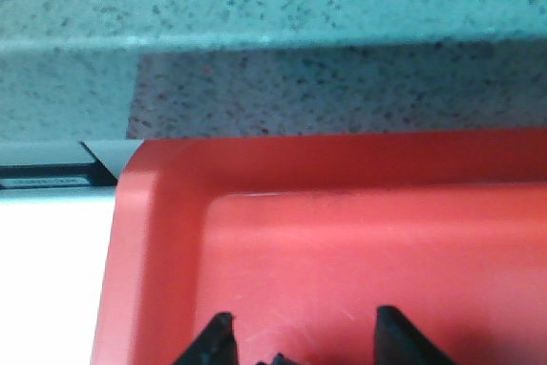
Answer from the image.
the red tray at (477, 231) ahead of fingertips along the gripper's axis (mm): 72
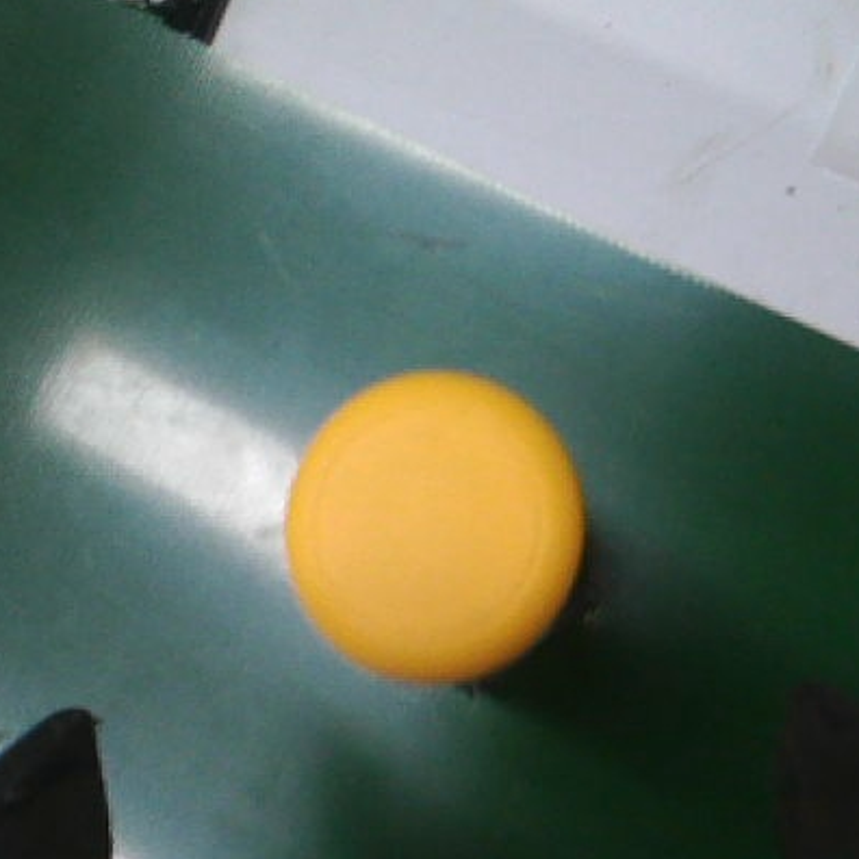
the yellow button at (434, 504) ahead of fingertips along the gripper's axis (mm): 24
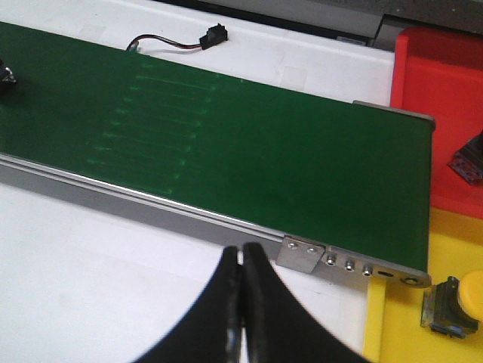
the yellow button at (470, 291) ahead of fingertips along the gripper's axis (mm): 123
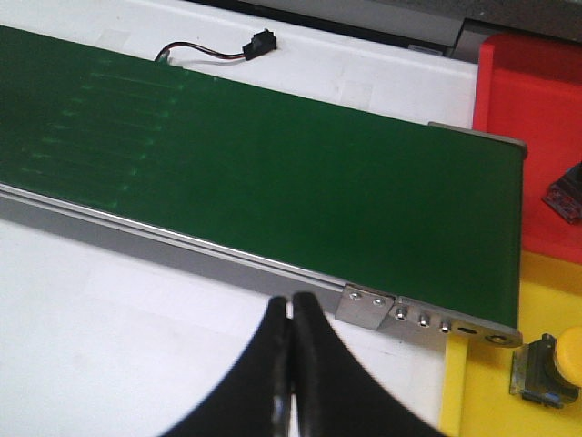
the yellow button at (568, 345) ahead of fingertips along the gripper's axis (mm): 126
